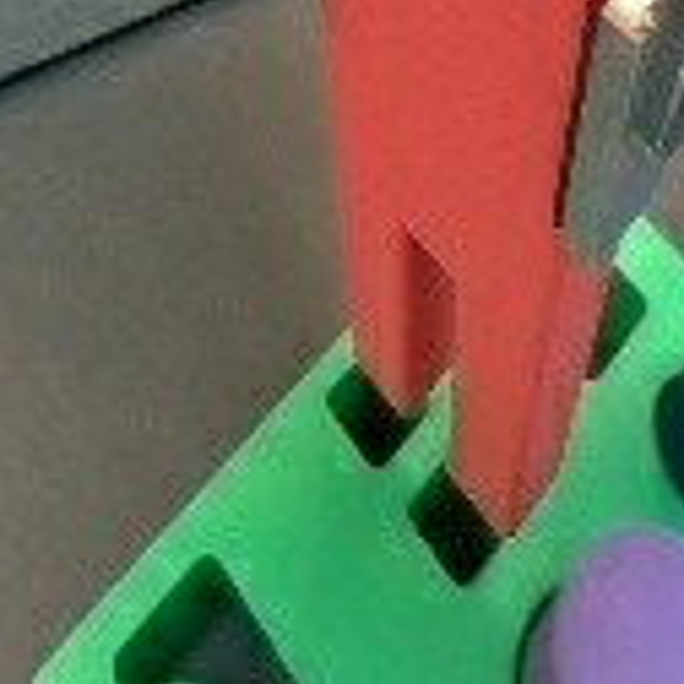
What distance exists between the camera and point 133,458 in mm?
337

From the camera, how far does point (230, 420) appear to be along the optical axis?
34.1cm

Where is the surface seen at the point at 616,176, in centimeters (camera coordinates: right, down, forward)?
(3.9, -1.8, 11.7)

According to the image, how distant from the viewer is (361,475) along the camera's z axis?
28.1 centimetres

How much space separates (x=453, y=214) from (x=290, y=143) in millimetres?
230

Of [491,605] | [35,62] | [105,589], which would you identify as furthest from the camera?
[35,62]

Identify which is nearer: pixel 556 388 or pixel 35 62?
pixel 556 388

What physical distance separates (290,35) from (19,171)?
5.14 inches

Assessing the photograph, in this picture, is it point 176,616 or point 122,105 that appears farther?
point 122,105

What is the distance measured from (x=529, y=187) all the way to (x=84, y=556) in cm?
24.0

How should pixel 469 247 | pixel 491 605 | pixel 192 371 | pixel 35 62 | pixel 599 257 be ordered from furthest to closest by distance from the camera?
pixel 35 62 > pixel 192 371 > pixel 491 605 > pixel 469 247 > pixel 599 257

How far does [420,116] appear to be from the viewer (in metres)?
0.15

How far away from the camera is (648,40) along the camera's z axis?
9.9cm

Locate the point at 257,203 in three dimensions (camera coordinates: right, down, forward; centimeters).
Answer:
(-3.6, -4.6, 37.2)

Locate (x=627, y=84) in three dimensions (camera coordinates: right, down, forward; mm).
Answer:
(36, -25, 103)

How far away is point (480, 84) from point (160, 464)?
233mm

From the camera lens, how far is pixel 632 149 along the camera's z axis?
114 mm

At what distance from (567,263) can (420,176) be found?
35mm

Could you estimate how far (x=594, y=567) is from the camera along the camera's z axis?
219 millimetres

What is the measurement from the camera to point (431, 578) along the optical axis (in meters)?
0.27

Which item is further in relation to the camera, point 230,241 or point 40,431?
point 230,241

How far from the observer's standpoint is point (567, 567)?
0.27 metres

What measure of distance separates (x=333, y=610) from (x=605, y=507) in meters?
0.09
